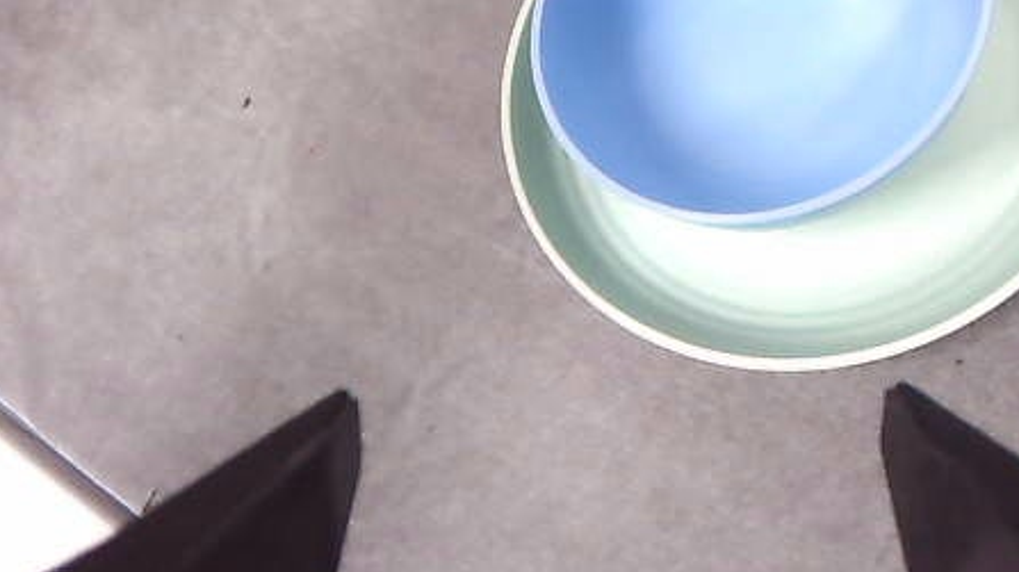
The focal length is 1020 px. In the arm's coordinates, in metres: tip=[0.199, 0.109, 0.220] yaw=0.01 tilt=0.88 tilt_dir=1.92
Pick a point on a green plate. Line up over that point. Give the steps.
Green plate: at (1013, 178)
Going straight down, the gripper lands at: (880, 564)
Gap right in the picture ≈ 0.052 m
Gap up in the picture ≈ 0.108 m
Picture right, in the arm's axes = (cos(yaw), sin(yaw)) = (cos(0.01), sin(0.01)) = (1.000, 0.010)
Picture up, in the arm's axes = (-sin(yaw), cos(yaw)) = (-0.010, 1.000)
Move = gap right × picture right + gap up × picture up = 0.052 × (1.000, 0.010) + 0.108 × (-0.010, 1.000) = (0.051, 0.109) m
Target = tip + move = (0.199, 0.109) + (0.051, 0.109) = (0.250, 0.218) m
Distance to move = √(0.051² + 0.109²) = 0.120 m
Lined up to begin with (within 0.02 m)? 0.120 ≥ 0.02, so no
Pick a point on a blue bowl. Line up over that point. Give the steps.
Blue bowl: at (762, 7)
Going straight down, the gripper lands at: (880, 564)
Gap right in the picture ≈ -0.021 m
Gap up in the picture ≈ 0.187 m
Picture right, in the arm's axes = (cos(yaw), sin(yaw)) = (cos(0.01), sin(0.01)) = (1.000, 0.010)
Picture up, in the arm's axes = (-sin(yaw), cos(yaw)) = (-0.010, 1.000)
Move = gap right × picture right + gap up × picture up = -0.021 × (1.000, 0.010) + 0.187 × (-0.010, 1.000) = (-0.023, 0.187) m
Target = tip + move = (0.199, 0.109) + (-0.023, 0.187) = (0.176, 0.296) m
Distance to move = √((-0.023)² + 0.187²) = 0.188 m
Lined up to begin with (within 0.02 m)? 0.188 ≥ 0.02, so no
